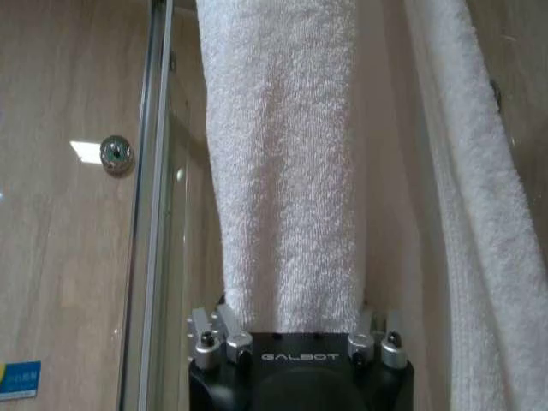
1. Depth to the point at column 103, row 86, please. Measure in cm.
89.1 cm
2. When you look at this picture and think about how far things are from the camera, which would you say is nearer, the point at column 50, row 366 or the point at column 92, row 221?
the point at column 50, row 366
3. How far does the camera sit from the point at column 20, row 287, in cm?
70.8 cm
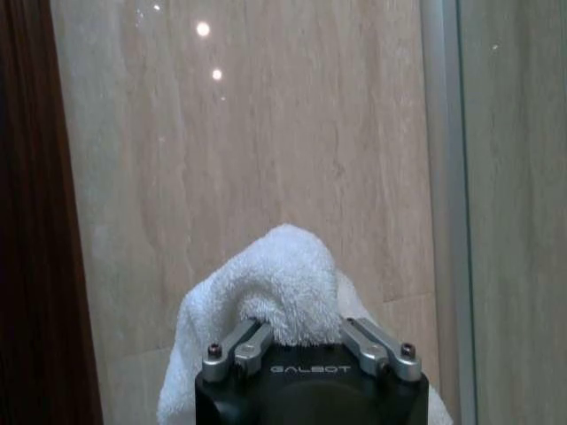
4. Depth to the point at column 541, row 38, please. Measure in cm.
44.0 cm
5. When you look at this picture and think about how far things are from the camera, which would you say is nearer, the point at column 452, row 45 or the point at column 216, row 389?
the point at column 216, row 389
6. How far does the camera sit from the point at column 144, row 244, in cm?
37.6 cm
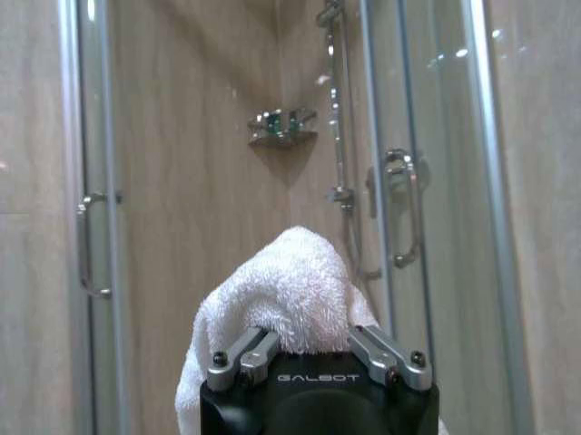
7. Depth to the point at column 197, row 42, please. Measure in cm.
119.1 cm
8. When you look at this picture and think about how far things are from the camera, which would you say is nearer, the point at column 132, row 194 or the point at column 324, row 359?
the point at column 324, row 359
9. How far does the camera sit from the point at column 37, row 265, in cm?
83.4 cm
